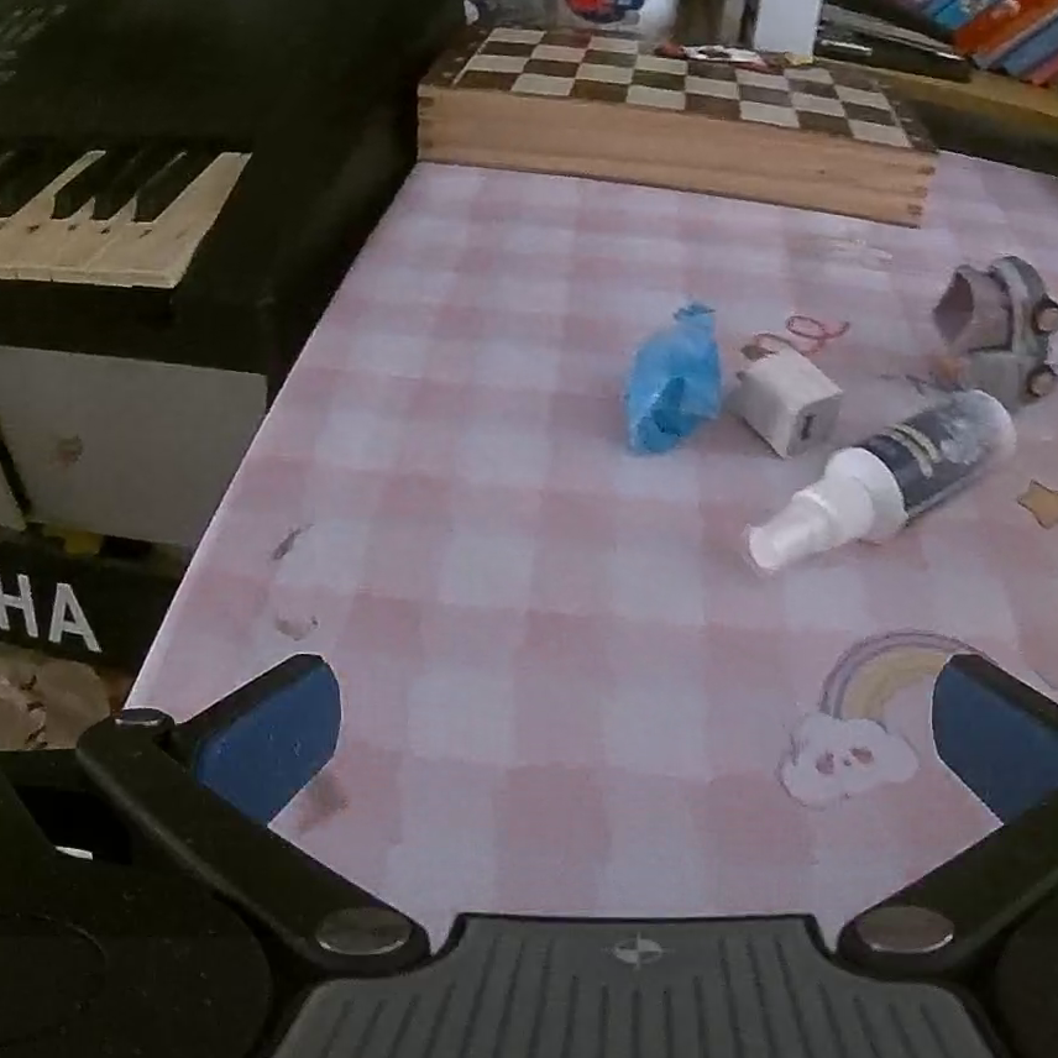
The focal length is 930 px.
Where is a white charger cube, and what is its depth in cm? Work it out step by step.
Pixel: (786, 408)
Opposite edges: (754, 433), (817, 367)
Apparent size = √((817 - 754)² + (433 - 367)²) = 91 px
Real size ≈ 3.3 cm
Depth = focal length × real size / apparent size = 930 × 3.3 / 91 = 33.7 cm
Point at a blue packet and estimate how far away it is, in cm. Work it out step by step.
Pixel: (669, 389)
Opposite edges: (672, 318), (672, 449)
Apparent size = 449 - 318 = 131 px
Real size ≈ 4.7 cm
Depth = focal length × real size / apparent size = 930 × 4.7 / 131 = 33.4 cm
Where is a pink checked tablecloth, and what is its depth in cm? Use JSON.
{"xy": [543, 612], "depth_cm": 26.7}
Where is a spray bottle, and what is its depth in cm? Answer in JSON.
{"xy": [895, 470], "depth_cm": 28.5}
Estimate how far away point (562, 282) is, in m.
0.402
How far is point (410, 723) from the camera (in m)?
0.233
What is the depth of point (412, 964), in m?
0.058
